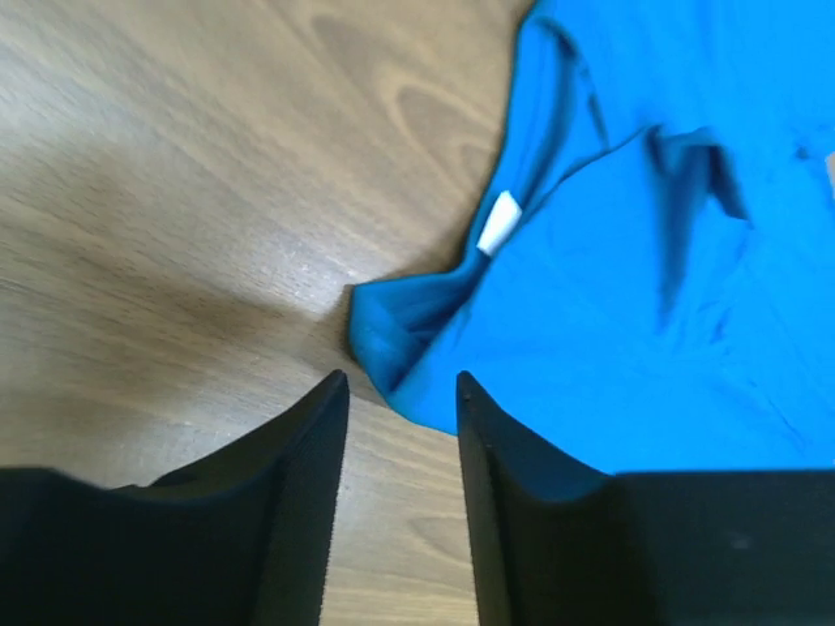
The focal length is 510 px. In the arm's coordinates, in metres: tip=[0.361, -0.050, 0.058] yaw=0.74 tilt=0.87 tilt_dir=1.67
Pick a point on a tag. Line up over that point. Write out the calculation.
Tag: pixel (505, 214)
Where the gripper would land: (333, 351)
Gap right in the image ≈ 0.074 m
Gap up in the image ≈ 0.047 m
Image right, in the arm's axes = (cos(yaw), sin(yaw)) = (cos(0.74), sin(0.74)) = (0.738, 0.674)
Image up, in the arm's axes = (-sin(yaw), cos(yaw)) = (-0.674, 0.738)
Move = gap right * image right + gap up * image up = 0.074 * (0.738, 0.674) + 0.047 * (-0.674, 0.738) = (0.023, 0.085) m
New position = tip + move = (0.361, -0.050) + (0.023, 0.085) = (0.384, 0.035) m
Length of the move = sqrt(0.023^2 + 0.085^2) = 0.088 m
Lined up before moving (within 0.02 m)? 0.088 >= 0.02, so no
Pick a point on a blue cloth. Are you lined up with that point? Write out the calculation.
Blue cloth: pixel (647, 322)
Where the gripper would land: (333, 351)
Gap right in the image ≈ 0.185 m
Gap up in the image ≈ -0.013 m (as if seen from straight overhead; perspective puts the point's pixel above the landing spot)
Image right, in the arm's axes = (cos(yaw), sin(yaw)) = (cos(0.74), sin(0.74)) = (0.738, 0.674)
Image up, in the arm's axes = (-sin(yaw), cos(yaw)) = (-0.674, 0.738)
Move = gap right * image right + gap up * image up = 0.185 * (0.738, 0.674) + (-0.013) * (-0.674, 0.738) = (0.145, 0.115) m
New position = tip + move = (0.361, -0.050) + (0.145, 0.115) = (0.506, 0.065) m
Length of the move = sqrt(0.145^2 + 0.115^2) = 0.185 m
Lined up (within 0.02 m)? 0.185 >= 0.02, so no
